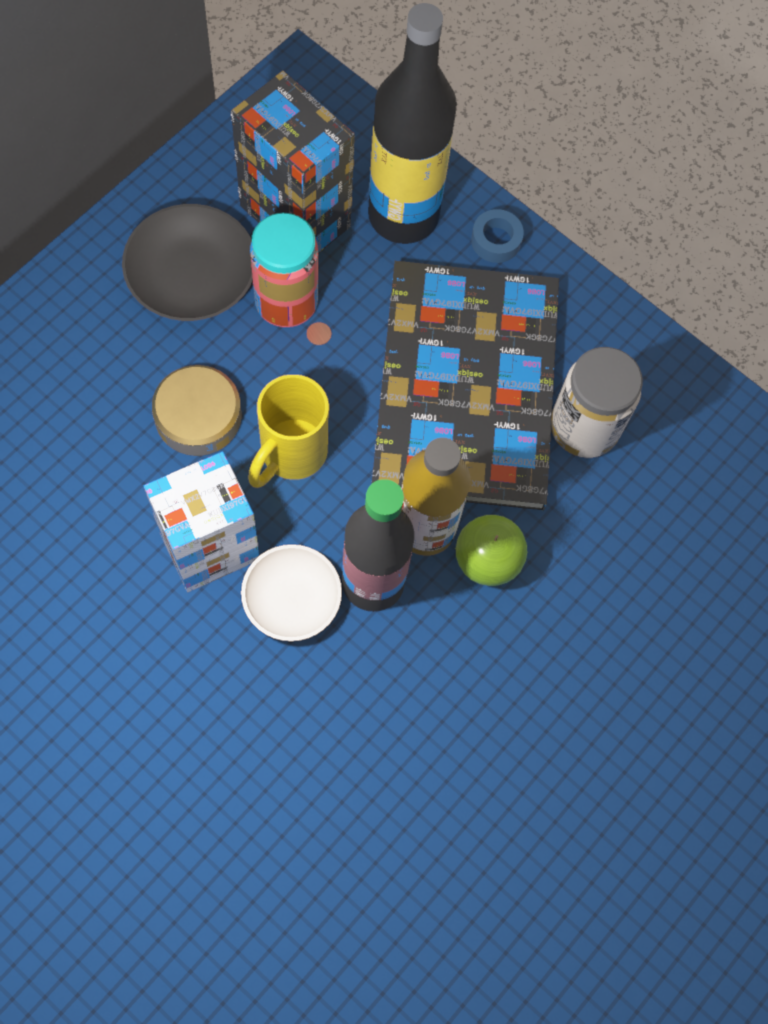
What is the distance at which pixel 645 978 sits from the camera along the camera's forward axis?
1.16 m

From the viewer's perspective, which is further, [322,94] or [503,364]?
[322,94]

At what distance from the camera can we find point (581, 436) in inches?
50.39

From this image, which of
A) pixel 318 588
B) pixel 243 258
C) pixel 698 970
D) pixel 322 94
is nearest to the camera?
pixel 698 970

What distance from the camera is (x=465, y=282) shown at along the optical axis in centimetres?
136.8

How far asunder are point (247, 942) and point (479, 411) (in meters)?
0.54

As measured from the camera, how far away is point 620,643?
1.26m

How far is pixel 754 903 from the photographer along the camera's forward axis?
119.0 cm

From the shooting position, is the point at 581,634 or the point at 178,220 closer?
the point at 581,634

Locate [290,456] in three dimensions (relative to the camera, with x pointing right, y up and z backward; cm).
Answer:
(-8.7, 5.2, -124.9)

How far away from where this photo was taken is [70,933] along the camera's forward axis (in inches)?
45.46

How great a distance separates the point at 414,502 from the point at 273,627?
190 millimetres

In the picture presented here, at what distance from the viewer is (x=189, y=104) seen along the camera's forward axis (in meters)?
1.75

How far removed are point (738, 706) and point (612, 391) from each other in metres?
0.32

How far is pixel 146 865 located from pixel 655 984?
456 millimetres

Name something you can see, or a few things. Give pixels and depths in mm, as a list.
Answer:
- jar (596, 402): 1223 mm

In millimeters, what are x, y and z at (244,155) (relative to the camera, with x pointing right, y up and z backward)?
(-136, 348, -1303)

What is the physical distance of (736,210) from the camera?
2.46m
